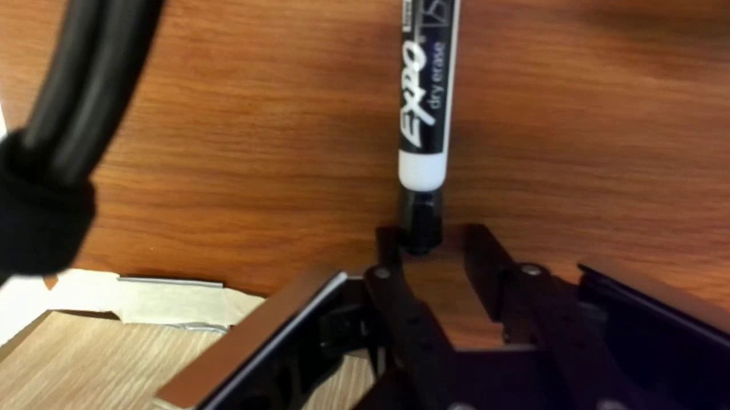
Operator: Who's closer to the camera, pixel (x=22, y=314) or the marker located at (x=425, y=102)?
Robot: the marker located at (x=425, y=102)
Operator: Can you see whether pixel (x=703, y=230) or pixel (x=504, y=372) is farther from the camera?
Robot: pixel (x=703, y=230)
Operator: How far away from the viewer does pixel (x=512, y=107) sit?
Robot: approx. 14.8 cm
